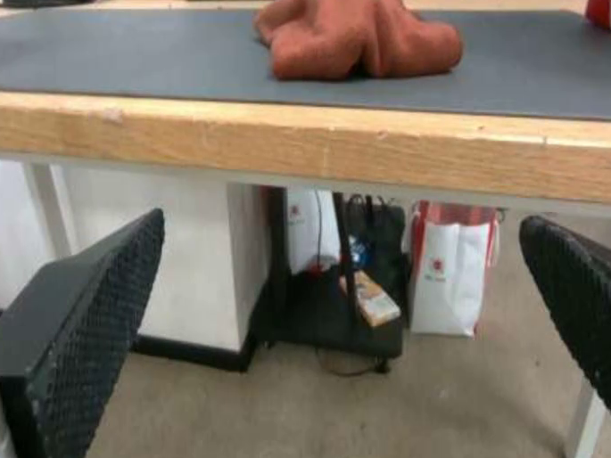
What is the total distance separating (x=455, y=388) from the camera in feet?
3.69

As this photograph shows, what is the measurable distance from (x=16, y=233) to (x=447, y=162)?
133.7 cm

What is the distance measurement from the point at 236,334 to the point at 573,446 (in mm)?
808

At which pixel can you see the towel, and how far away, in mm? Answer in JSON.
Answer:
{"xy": [360, 30], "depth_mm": 265}

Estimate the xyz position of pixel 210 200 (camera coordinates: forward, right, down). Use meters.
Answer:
(1.032, -0.229, -0.052)

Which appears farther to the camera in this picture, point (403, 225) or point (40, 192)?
point (403, 225)

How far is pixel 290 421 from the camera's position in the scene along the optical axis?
106.9cm

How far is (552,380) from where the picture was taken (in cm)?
113.2

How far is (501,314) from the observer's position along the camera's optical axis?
1318mm

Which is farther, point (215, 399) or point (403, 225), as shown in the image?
point (403, 225)

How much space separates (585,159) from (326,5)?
17.1cm

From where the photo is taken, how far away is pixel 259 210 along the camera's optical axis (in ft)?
3.98

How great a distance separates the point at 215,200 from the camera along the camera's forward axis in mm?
1028

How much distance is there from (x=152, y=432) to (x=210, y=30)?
2.768 feet

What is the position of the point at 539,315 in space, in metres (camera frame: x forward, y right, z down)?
(1.314, 0.704, 0.196)

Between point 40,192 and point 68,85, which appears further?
point 40,192

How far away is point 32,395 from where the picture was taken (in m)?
0.07

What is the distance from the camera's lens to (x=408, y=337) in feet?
4.16
